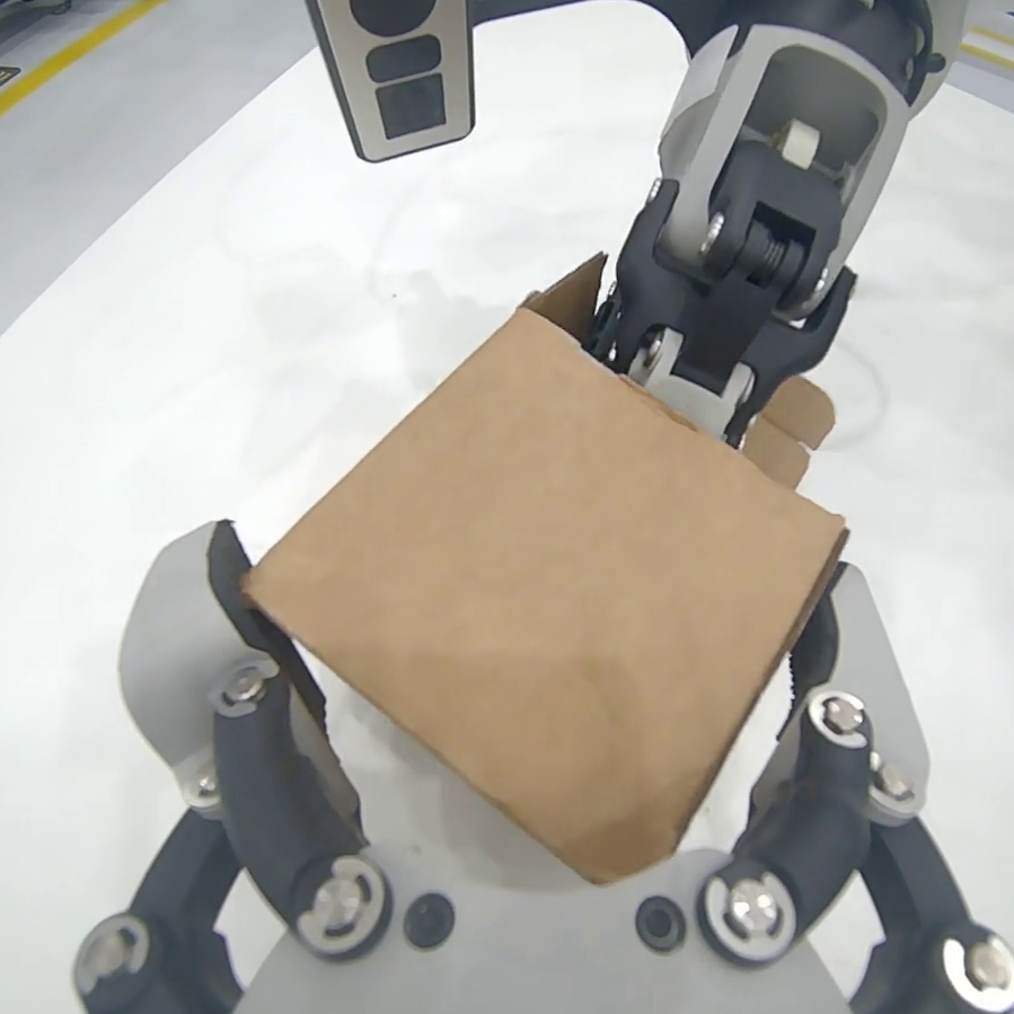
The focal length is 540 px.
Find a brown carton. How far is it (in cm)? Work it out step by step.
Position in the image: (547, 501)
Endpoints: (407, 415), (731, 746)
Size in pixels = sqrt((731 - 407)^2 + (746 - 415)^2) = 463 px
Physical size ≈ 8.4 cm
Distance from the camera = focal length * physical size / size in pixels = 540 * 8.4 / 463 = 9.8 cm
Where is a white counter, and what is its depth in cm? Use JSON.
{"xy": [1010, 615], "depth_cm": 19.9}
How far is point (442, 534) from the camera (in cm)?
9.6
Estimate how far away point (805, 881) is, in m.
0.06
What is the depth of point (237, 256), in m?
0.23
